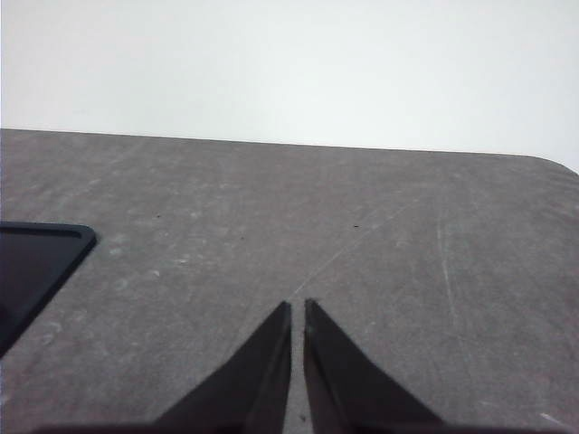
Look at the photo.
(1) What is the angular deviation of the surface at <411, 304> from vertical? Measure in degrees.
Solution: 90
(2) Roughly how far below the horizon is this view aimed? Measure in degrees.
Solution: 28
